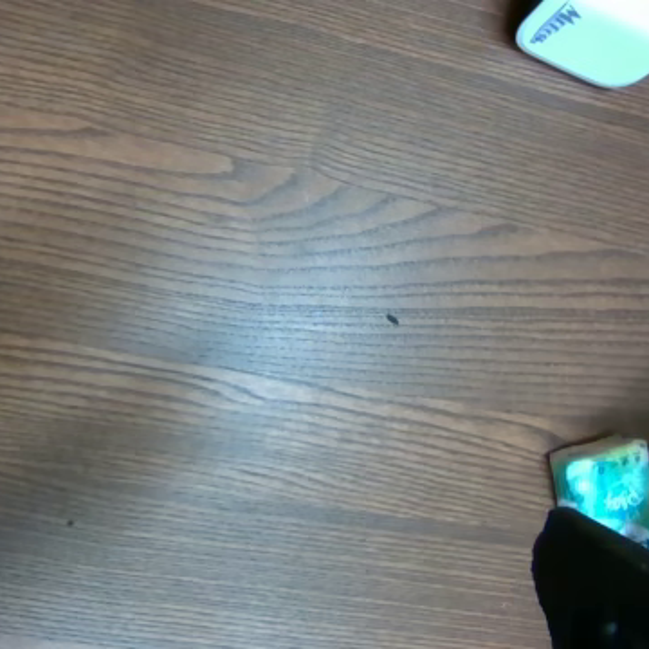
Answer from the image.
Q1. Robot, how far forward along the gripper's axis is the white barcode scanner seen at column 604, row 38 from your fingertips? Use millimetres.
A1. 313 millimetres.

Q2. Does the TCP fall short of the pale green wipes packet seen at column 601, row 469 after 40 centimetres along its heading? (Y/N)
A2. N.

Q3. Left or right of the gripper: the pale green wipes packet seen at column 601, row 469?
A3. Right.

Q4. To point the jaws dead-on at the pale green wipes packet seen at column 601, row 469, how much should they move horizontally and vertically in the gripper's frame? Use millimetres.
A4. Right by 207 millimetres; down by 155 millimetres.

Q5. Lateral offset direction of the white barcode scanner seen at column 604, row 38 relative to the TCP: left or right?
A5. Right.

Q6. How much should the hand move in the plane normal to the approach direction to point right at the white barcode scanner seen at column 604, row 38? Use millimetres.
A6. Right by 208 millimetres; up by 74 millimetres.

